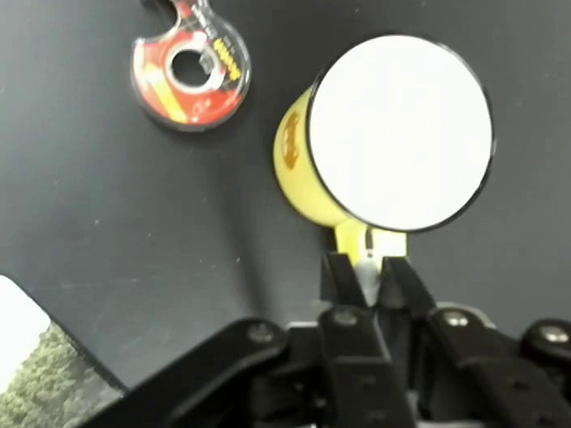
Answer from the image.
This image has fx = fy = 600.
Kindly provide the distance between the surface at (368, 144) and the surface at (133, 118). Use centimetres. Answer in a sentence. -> The real-world distance between the surface at (368, 144) and the surface at (133, 118) is approximately 13.8 centimetres.
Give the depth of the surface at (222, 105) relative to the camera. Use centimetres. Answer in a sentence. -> The surface at (222, 105) is at a depth of 33.2 centimetres.
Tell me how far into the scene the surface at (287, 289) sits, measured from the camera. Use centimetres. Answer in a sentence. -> Seen from the camera, the surface at (287, 289) lies at a depth of 35.2 centimetres.
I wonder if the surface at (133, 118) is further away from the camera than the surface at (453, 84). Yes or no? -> Yes
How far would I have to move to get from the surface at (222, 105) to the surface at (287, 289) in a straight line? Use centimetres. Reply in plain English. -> Straight-line distance, the surface at (222, 105) to the surface at (287, 289): 11.3 centimetres.
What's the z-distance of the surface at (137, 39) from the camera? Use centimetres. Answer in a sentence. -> The distance between the lens and the surface at (137, 39) is 33.5 centimetres.
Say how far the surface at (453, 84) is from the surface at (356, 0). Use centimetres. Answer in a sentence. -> The vector from the surface at (453, 84) to the surface at (356, 0) has a length of 11.6 centimetres.
